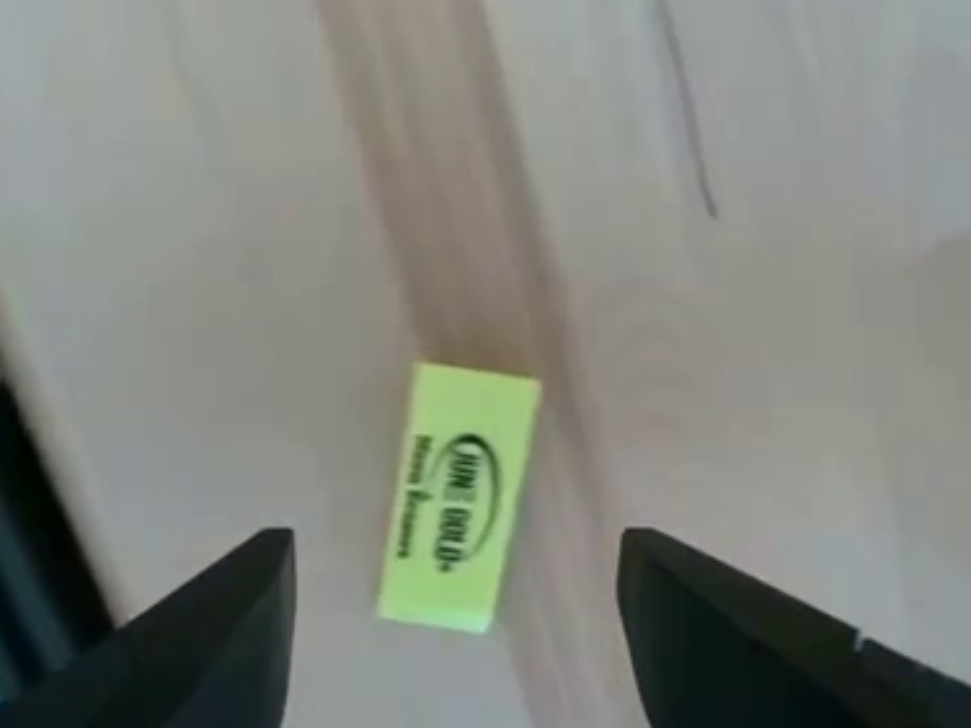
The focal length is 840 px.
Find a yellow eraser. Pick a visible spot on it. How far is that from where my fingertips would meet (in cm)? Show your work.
Where the fingertips would meet: pixel (481, 553), depth ~ 10.9 cm
Yellow eraser: pixel (455, 499), depth ~ 15.4 cm
Forward = object depth - fingertip depth = 15.4 - 10.9 = 4.5 cm
Right of the fingertips ~ 0.0 cm
Down from the fingertips ~ -0.2 cm
Straight-line distance = sqrt(forward**2 + right**2 + down**2) = sqrt(4.5**2 + 0.0**2 + (-0.2)**2) = 4.5 cm
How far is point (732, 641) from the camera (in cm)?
8.1
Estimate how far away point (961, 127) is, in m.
0.132
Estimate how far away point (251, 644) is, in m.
0.078
